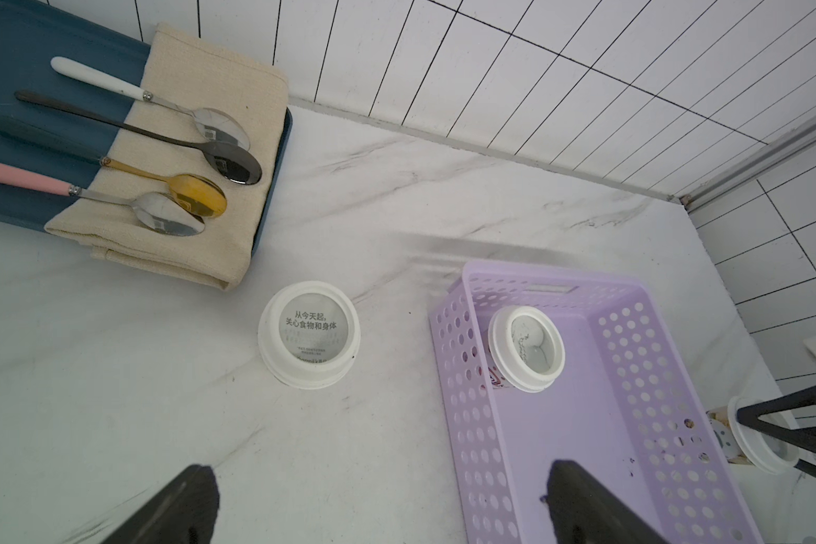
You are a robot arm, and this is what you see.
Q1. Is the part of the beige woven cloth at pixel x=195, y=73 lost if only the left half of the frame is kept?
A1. No

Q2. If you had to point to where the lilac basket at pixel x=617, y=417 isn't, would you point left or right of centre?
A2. Left

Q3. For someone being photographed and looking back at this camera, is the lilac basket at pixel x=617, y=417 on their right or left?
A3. Left

